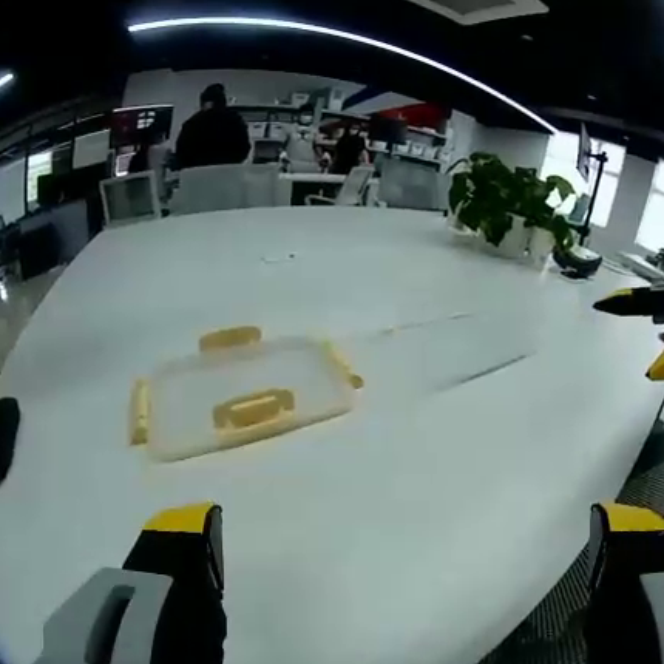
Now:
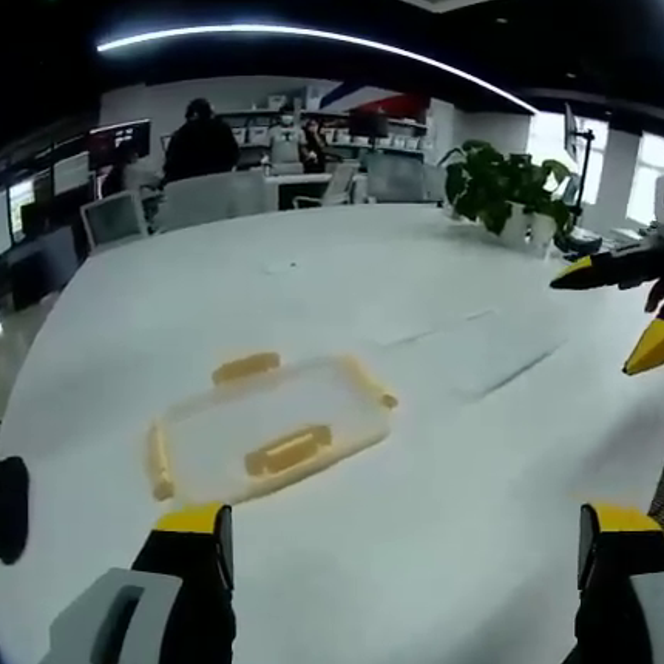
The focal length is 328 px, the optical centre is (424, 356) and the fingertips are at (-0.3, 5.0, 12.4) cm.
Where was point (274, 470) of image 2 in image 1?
[237, 425]
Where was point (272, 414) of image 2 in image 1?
[247, 383]
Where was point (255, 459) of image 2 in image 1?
[220, 412]
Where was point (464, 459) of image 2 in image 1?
[421, 440]
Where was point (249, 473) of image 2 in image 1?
[216, 425]
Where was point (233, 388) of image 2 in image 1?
[216, 356]
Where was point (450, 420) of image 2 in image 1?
[413, 404]
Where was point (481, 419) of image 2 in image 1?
[445, 406]
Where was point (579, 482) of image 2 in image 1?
[541, 475]
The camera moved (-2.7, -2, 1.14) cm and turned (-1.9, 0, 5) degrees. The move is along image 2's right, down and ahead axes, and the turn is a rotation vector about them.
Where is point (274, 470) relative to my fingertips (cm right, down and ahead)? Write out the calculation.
Match in image 1: (237, 425)
Lens distortion: significant, but it mostly cancels in the depth
Without the rotation = (237, 425) rotated by (1.9, 0, -5) degrees = (245, 430)
Parallax in y = 430 - 470 = -40 px
Pixels from centre = 430 - 356 = 74 px
Depth = (focal length · move down - pixels from centre · move ahead) / parallax = (328 · (-2) - 74 · 1.14) / (-40) = (-656 - 84.36) / (-40) = -740.36 / (-40) = 18.5 cm
Right of the camera ≈ -9.6 cm
Down from the camera ≈ 7.3 cm
From the fingertips = (right, down, depth) - fingertips = (-9.6, 7.3, 18.5) - (-0.3, 5.0, 12.4) = (-9.3, 2.3, 6.1) cm
If I closed now, would that point be between the fingertips? no
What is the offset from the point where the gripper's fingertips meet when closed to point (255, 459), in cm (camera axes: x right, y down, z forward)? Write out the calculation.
Match in image 1: (220, 412)
Lens distortion: significant, but it mostly cancels in the depth
Without the rotation = (220, 412) rotated by (1.9, 0, -5) degrees = (226, 418)
Parallax in y = 418 - 459 = -41 px
Pixels from centre = 418 - 356 = 62 px
Depth = (focal length · move down - pixels from centre · move ahead) / parallax = (328 · (-2) - 62 · 1.14) / (-41) = (-656 - 70.68) / (-41) = -726.68 / (-41) = 17.7 cm
Right of the camera ≈ -10.5 cm
Down from the camera ≈ 6.4 cm
From the fingertips = (right, down, depth) - fingertips = (-10.5, 6.4, 17.7) - (-0.3, 5.0, 12.4) = (-10.2, 1.4, 5.3) cm
If I closed now, would that point be between the fingertips? no
